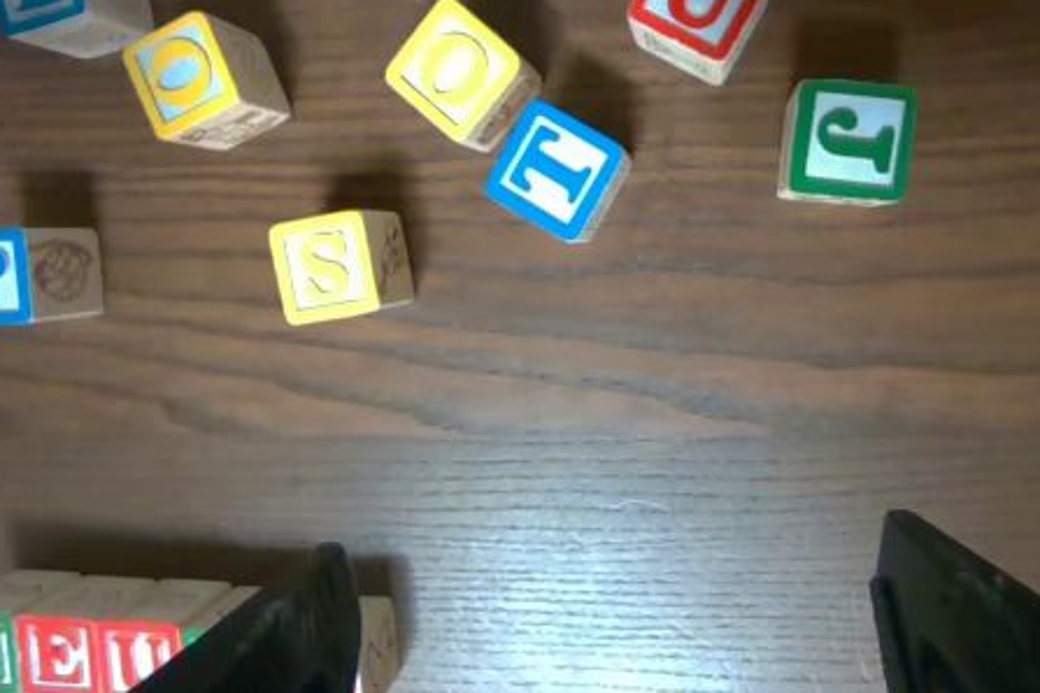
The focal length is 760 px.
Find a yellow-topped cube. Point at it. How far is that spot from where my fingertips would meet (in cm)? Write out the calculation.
Where the fingertips would meet: at (591, 594), depth: about 9.5 cm
Yellow-topped cube: at (345, 275), depth: about 21.9 cm
Forward = object depth - fingertip depth = 21.9 - 9.5 = 12.4 cm
Right of the fingertips: about -7.1 cm
Down from the fingertips: about -4.7 cm
Straight-line distance = sqrt(forward^2 + right^2 + down^2) = sqrt(12.4^2 + (-7.1)^2 + (-4.7)^2) = 15.0 cm
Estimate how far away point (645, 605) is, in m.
0.249
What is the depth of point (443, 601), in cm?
25.9
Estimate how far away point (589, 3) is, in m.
0.232
